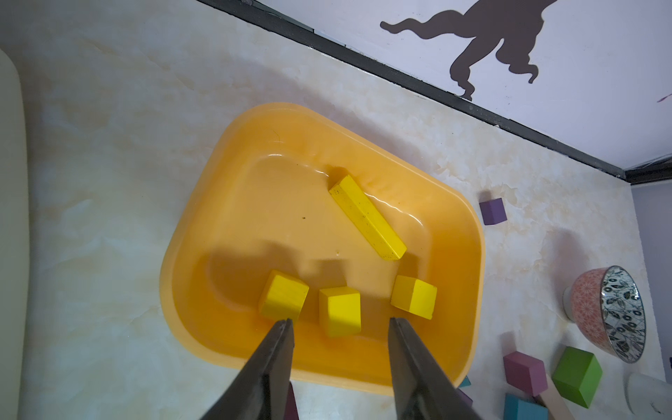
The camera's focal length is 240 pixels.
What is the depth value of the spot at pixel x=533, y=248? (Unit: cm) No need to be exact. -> 36
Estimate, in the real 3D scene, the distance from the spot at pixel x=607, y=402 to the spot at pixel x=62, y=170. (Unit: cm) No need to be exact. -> 73
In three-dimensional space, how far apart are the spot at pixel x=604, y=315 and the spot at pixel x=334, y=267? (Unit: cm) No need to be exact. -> 37
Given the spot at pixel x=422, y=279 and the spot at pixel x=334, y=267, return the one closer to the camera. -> spot at pixel x=334, y=267
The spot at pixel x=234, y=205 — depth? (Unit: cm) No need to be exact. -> 20
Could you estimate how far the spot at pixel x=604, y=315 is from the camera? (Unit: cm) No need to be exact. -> 30
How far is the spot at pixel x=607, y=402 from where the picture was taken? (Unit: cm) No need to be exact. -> 37
